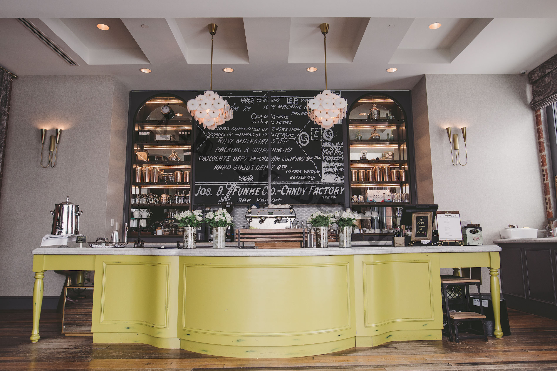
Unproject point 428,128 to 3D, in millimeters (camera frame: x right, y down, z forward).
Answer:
(2241, -851, 5293)

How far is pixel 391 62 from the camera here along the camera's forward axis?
4934 mm

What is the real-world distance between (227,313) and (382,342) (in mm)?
1427

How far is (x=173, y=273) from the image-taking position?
10.3 ft

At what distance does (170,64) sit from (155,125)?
1276 millimetres

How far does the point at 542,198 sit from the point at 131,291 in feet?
18.3

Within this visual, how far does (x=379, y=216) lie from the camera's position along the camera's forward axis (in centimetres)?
568

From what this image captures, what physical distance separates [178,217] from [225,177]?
2.31m

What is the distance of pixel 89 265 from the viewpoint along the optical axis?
3.38m

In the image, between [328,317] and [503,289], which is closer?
[328,317]

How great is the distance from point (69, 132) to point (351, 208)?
443cm

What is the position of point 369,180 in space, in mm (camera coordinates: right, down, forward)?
(1480, -85, 5754)

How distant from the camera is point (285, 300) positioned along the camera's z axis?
2912 mm

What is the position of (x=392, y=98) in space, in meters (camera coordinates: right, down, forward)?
(1.93, -1.48, 5.98)

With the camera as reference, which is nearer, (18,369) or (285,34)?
(18,369)

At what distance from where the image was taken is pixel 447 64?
4.99m

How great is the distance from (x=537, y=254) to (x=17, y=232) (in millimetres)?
6875

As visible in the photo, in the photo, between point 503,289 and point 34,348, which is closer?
point 34,348

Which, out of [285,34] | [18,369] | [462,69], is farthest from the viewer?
[462,69]

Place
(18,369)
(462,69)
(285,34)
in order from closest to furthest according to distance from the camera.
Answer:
1. (18,369)
2. (285,34)
3. (462,69)

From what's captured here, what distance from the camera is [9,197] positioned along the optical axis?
506cm

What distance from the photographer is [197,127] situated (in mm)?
5785

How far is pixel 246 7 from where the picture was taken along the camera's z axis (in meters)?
3.38
